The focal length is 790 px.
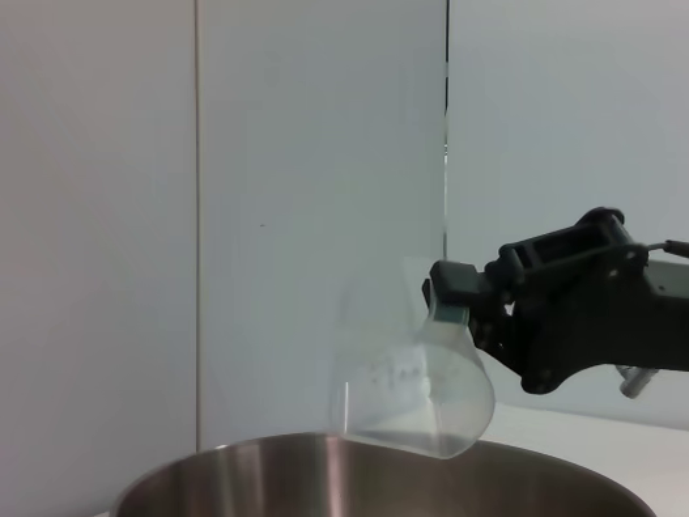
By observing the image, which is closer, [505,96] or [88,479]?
[88,479]

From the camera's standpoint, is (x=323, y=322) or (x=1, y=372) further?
(x=323, y=322)

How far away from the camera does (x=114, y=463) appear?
58.1cm

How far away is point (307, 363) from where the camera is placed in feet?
2.489

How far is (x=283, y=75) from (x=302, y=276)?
7.37 inches

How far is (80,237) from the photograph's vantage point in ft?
1.818

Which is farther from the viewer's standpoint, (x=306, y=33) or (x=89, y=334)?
(x=306, y=33)

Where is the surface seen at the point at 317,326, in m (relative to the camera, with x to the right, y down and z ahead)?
(-0.027, 0.066, 0.771)

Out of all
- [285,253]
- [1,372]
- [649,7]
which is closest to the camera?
[1,372]

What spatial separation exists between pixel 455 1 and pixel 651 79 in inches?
10.08

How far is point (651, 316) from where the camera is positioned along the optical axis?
35.6 centimetres

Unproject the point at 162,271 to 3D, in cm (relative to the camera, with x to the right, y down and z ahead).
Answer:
(-14.1, 1.0, 61.4)

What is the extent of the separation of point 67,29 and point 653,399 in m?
0.658

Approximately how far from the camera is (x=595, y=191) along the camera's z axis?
0.863m

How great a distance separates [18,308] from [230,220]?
20.4 centimetres

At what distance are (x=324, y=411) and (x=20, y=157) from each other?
391 mm

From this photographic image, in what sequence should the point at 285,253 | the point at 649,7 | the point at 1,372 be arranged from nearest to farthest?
the point at 1,372 < the point at 285,253 < the point at 649,7

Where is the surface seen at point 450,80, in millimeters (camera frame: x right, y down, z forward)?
(127, -214, 964)

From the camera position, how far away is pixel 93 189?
0.562 meters

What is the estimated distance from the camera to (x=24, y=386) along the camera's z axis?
52.3 cm

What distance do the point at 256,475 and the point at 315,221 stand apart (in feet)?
1.294

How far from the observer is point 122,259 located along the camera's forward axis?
22.98 inches

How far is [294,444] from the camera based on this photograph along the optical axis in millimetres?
418
